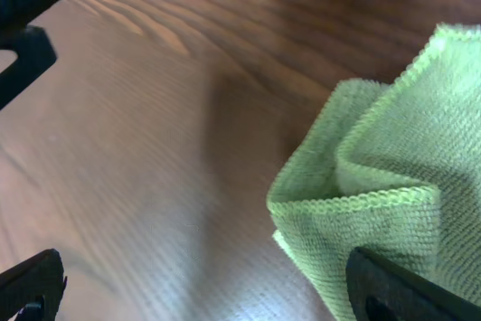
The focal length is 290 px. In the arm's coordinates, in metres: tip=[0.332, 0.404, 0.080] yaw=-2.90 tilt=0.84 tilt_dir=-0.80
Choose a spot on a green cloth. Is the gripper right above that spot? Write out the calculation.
Green cloth: pixel (400, 126)
Where the gripper would land: (273, 257)
Gap right in the image ≈ 0.065 m
Gap up in the image ≈ 0.049 m
Image right, in the arm's axes = (cos(yaw), sin(yaw)) = (cos(-2.90), sin(-2.90)) = (-0.971, -0.239)
Image up, in the arm's axes = (-sin(yaw), cos(yaw)) = (0.239, -0.971)
Move = gap right × image right + gap up × image up = 0.065 × (-0.971, -0.239) + 0.049 × (0.239, -0.971) = (-0.051, -0.063) m
Target = tip + move = (0.332, 0.404) + (-0.051, -0.063) = (0.281, 0.341) m
Distance to move = √((-0.051)² + (-0.063)²) = 0.081 m
Lined up (within 0.02 m)? 0.081 ≥ 0.02, so no
